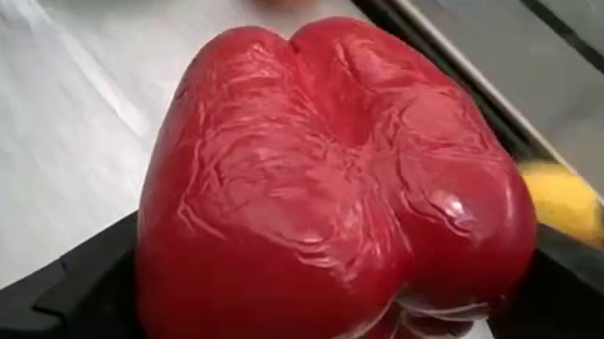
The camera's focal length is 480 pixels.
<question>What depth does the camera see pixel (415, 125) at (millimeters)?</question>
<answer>About 78 millimeters</answer>
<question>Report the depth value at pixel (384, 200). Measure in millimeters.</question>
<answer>About 71 millimeters</answer>
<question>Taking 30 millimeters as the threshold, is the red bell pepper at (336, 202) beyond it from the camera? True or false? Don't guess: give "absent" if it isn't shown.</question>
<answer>True</answer>
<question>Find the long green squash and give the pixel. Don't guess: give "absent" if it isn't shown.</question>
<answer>absent</answer>
